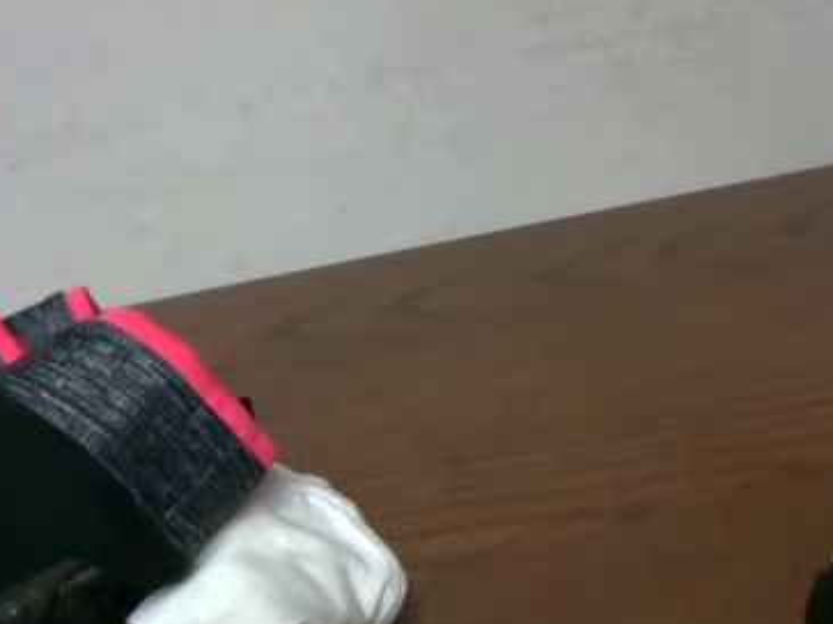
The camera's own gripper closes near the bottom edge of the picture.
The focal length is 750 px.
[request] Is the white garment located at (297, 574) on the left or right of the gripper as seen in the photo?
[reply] Left
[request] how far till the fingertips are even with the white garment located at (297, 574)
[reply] 4.4 inches
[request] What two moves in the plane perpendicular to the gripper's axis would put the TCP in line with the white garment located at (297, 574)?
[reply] 2.1 inches to the left, 4.1 inches down
